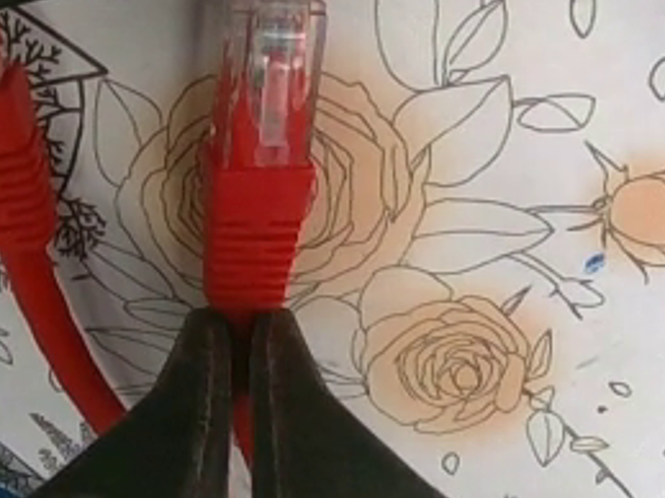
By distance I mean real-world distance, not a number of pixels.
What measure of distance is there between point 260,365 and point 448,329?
0.047 meters

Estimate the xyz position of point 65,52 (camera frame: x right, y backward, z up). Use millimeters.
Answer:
(-35, -127, 25)

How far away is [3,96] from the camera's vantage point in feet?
0.372

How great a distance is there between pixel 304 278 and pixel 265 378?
36 mm

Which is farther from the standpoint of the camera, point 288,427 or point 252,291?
point 252,291

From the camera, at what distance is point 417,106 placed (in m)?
0.136

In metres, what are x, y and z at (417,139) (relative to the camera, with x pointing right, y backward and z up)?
(0.011, -0.138, 0.015)

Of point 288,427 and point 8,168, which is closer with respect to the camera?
point 288,427

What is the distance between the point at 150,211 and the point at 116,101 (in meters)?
0.017

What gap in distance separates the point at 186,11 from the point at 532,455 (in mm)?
94

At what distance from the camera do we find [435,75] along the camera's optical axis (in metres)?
0.133

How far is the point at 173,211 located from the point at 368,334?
3.6 centimetres

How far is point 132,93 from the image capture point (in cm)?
13.1

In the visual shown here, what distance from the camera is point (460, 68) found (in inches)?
5.24

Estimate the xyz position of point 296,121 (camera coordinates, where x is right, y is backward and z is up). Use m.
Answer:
(-0.005, -0.125, 0.016)

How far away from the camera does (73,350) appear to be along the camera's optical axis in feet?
0.451

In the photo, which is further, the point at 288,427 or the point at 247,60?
the point at 247,60

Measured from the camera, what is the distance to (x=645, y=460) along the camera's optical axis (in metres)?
0.174

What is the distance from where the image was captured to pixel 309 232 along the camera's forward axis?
145mm

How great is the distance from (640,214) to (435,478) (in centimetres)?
5.7

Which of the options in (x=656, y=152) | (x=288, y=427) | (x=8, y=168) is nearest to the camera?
(x=288, y=427)

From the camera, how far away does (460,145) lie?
0.139 metres

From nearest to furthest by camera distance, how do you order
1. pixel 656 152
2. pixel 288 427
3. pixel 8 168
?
pixel 288 427, pixel 8 168, pixel 656 152
